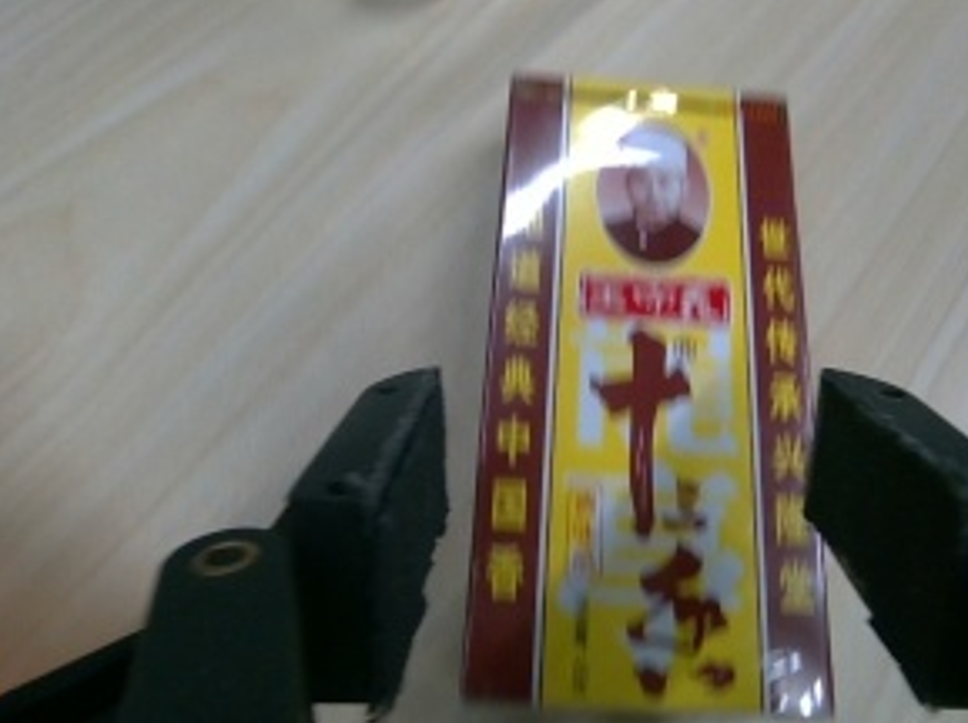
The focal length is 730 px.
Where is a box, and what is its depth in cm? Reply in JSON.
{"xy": [648, 600], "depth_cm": 11.8}
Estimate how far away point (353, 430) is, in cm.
8.3
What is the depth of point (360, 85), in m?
0.174
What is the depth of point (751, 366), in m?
0.131
